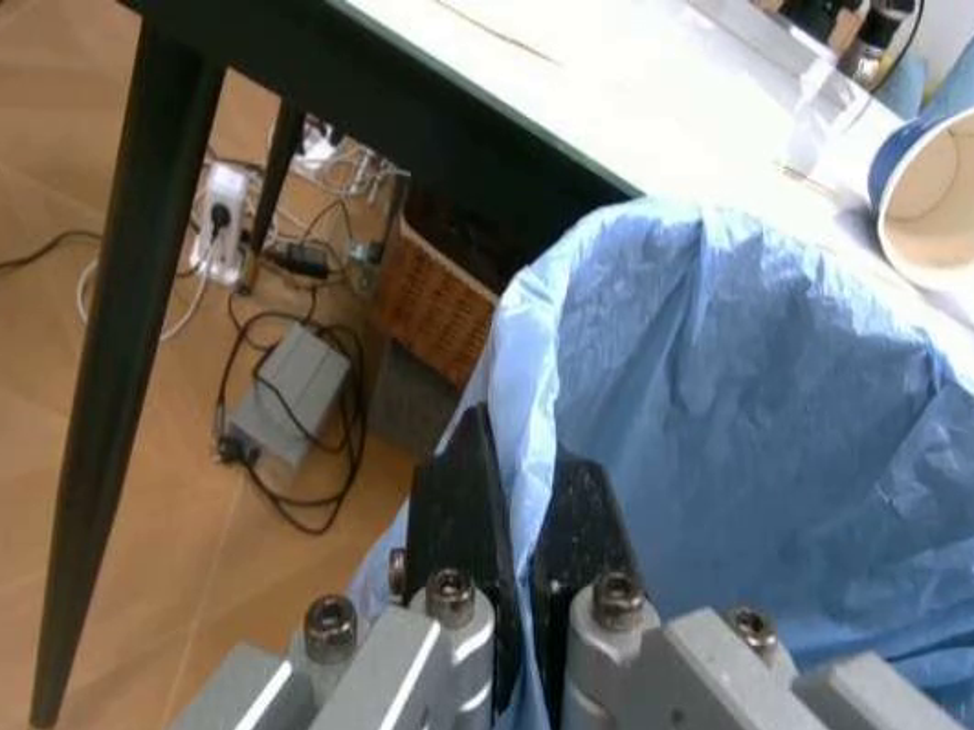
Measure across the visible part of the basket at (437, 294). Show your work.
Real span ≈ 16.7 cm
Edge pixels: (400, 341), (459, 267)
Apparent span = √((459 − 400)² + (341 − 267)²) = 95 px
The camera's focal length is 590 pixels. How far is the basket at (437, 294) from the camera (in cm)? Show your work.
Distance = focal length × real span ÷ apparent span = 590 × 16.7 ÷ 95 = 103.7 cm
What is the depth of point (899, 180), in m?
0.40
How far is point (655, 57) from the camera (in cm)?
40.8
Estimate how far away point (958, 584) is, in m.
0.20
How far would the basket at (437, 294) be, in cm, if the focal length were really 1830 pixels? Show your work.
Distance = focal length × real span ÷ apparent span = 1830 × 16.7 ÷ 95 = 321.7 cm
